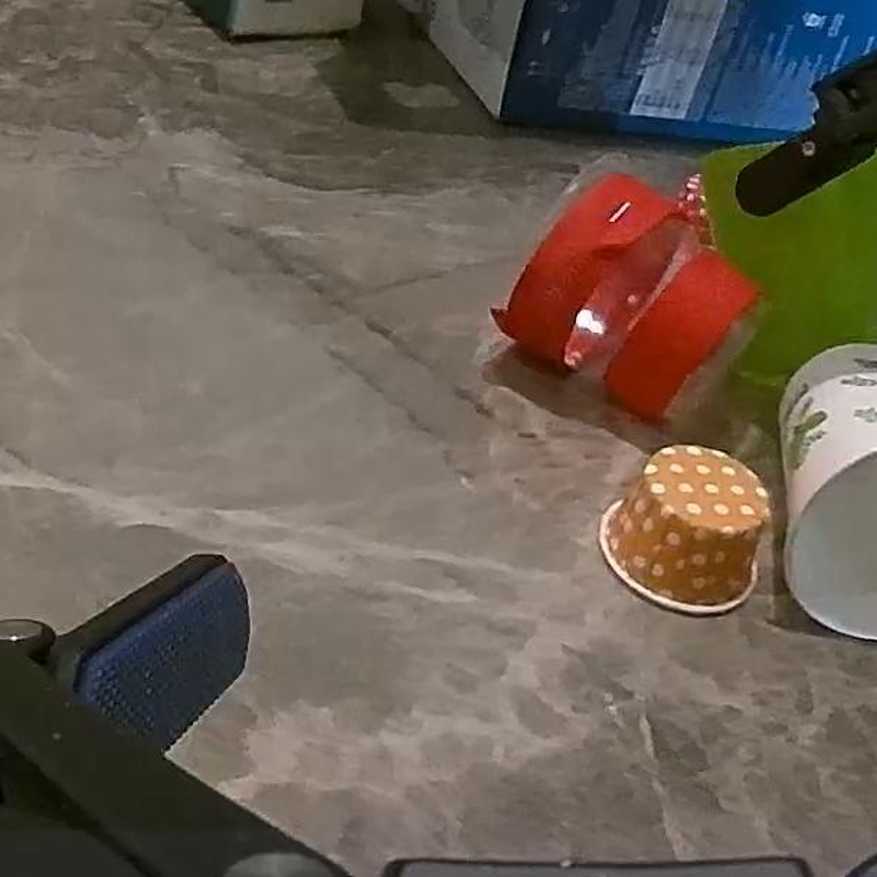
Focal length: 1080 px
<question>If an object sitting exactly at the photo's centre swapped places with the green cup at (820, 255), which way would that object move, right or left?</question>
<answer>right</answer>
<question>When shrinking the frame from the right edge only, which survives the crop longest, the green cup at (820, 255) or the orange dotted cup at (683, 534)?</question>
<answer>the orange dotted cup</answer>
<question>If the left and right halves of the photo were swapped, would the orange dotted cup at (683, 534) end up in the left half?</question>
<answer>yes</answer>
